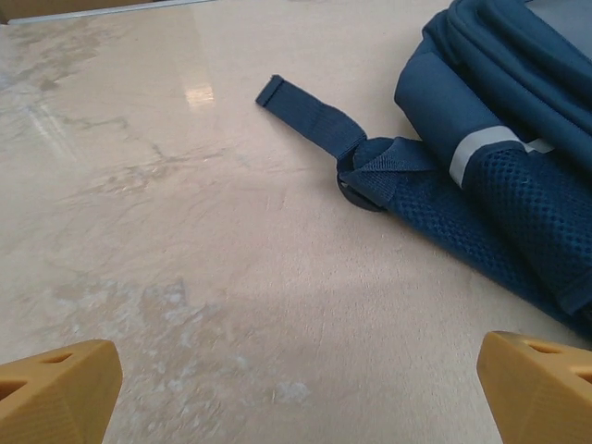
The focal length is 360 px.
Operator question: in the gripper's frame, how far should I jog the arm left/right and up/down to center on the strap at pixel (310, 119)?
Right by 0.7 centimeters; up by 2.8 centimeters

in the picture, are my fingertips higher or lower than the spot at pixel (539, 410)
Higher

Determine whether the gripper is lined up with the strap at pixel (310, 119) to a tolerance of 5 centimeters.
Yes

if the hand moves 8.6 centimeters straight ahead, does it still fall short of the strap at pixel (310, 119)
Yes

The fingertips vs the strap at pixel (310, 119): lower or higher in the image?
Lower

